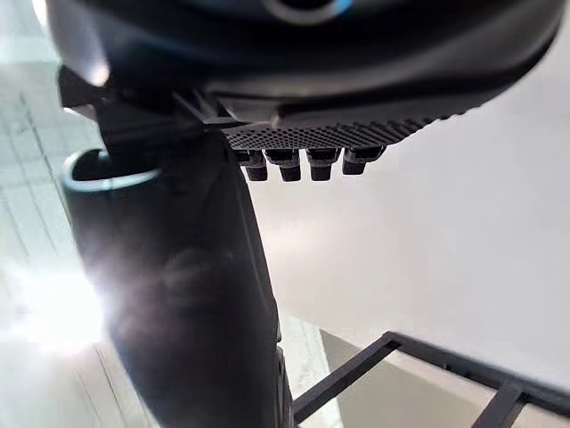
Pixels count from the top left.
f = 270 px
What's the distance between pixel [334, 385] and pixel [355, 102]?
A: 0.125m B: 1.245m C: 0.268m D: 0.578m
Answer: D
what is distance of pixel [486, 162] to the camera
A: 0.331m B: 2.734m C: 1.352m D: 0.669m
Answer: A
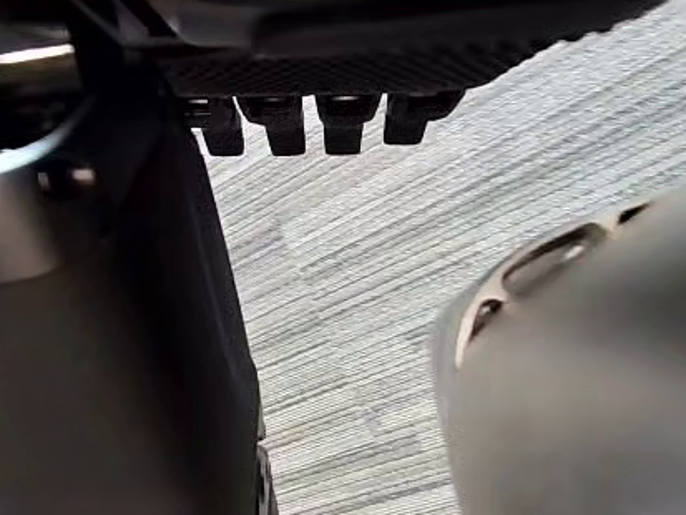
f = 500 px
What's the distance between pixel [422, 439] and pixel [294, 221]?
A: 0.472m B: 0.280m
Answer: B
what is distance of pixel [422, 439] to the camera
A: 0.966m B: 0.571m
Answer: B
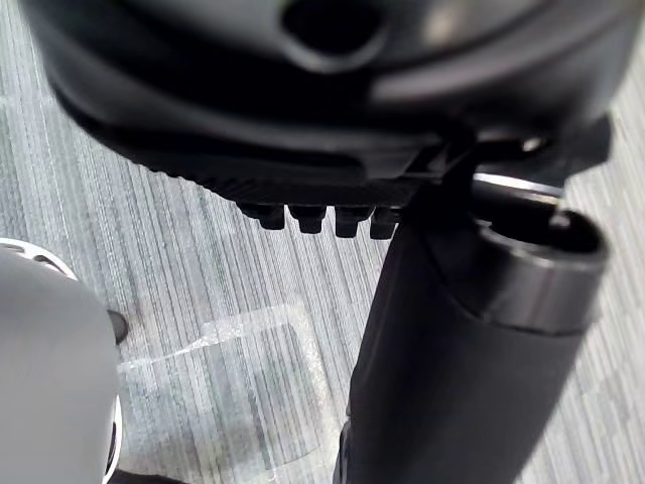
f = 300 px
What's the distance between pixel [205, 166] and pixel [592, 436]?
A: 1.303m B: 5.738m C: 2.735m D: 12.040m
Answer: A
what is distance of pixel [378, 420] to the camera
A: 0.029m B: 0.061m C: 0.013m
Answer: B
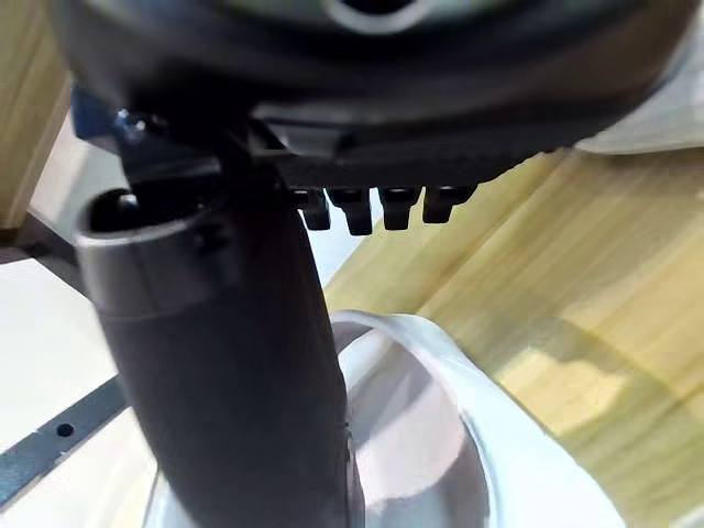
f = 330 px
What's the distance between pixel [138, 157] and pixel [422, 433]?
A: 0.152m B: 0.072m
Answer: A
what is distance of pixel [293, 381] to the camera
A: 0.128m B: 0.090m C: 0.182m D: 0.064m
Answer: D
